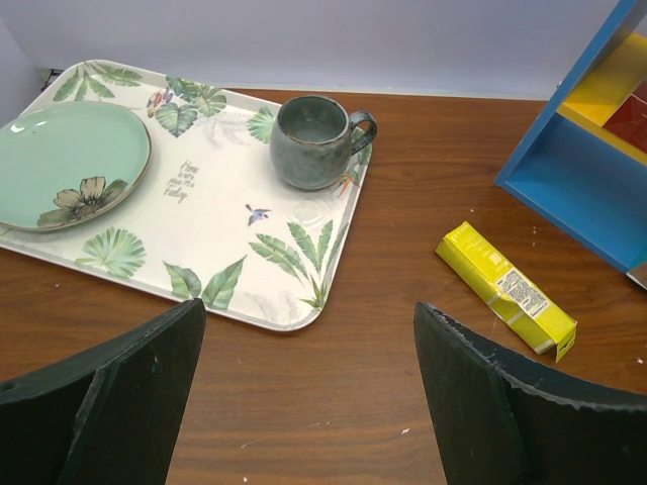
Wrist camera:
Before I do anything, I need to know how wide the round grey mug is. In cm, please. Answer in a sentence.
The physical width of the round grey mug comes out to 9 centimetres.
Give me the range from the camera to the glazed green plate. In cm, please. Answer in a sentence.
Seen from the camera, the glazed green plate lies at a depth of 48 centimetres.
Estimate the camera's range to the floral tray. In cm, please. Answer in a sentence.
The estimated depth of the floral tray from the camera is 45 centimetres.
